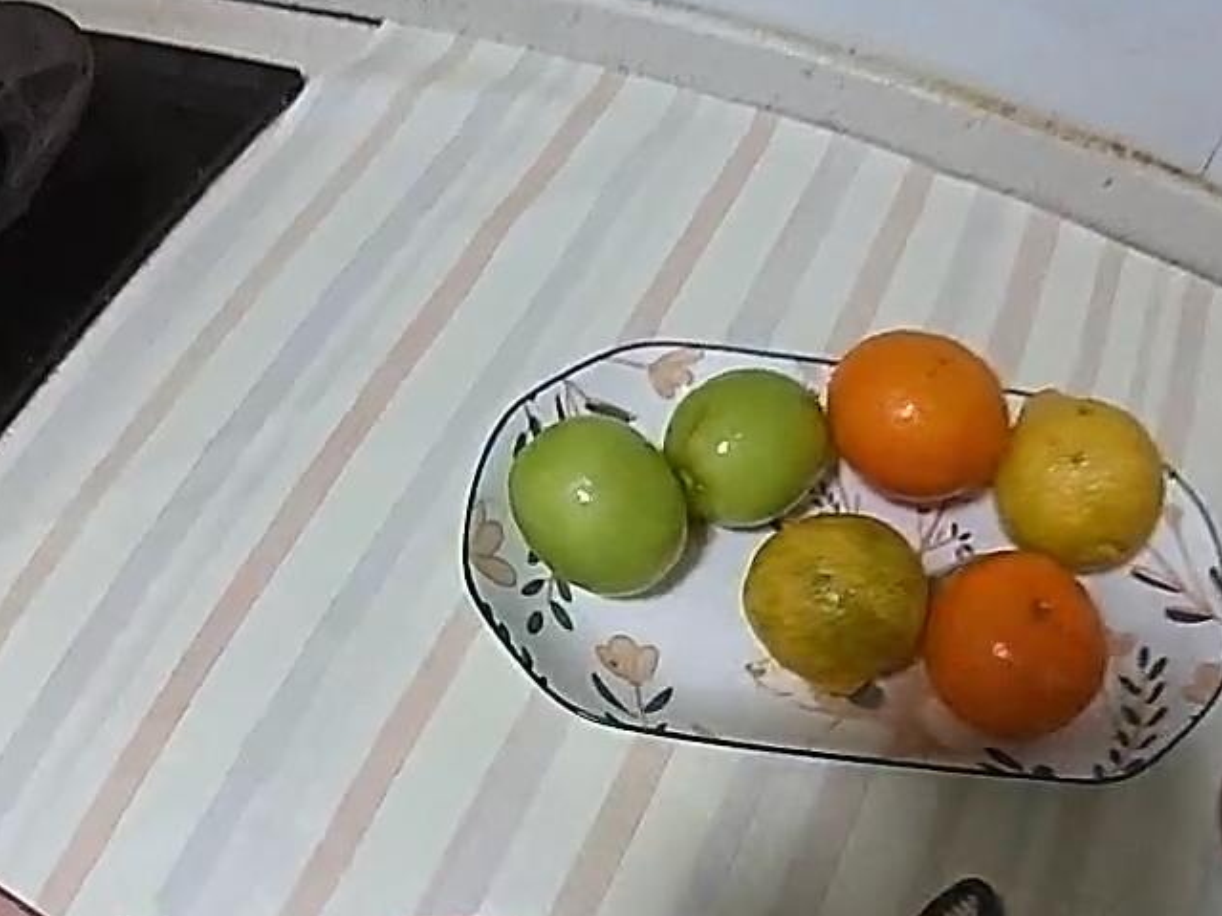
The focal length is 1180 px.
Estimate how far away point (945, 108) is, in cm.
48.5
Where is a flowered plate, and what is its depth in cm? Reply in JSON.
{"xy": [670, 660], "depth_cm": 39.2}
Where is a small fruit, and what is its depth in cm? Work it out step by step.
Pixel: (913, 410)
Edge pixels: (828, 387), (1004, 445)
Apparent span = √((1004 − 828)² + (445 − 387)²) = 185 px
Real span ≈ 6.3 cm
Depth = focal length × real span ÷ apparent span = 1180 × 6.3 ÷ 185 = 40.2 cm
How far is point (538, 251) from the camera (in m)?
0.488
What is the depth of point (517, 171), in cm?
51.3
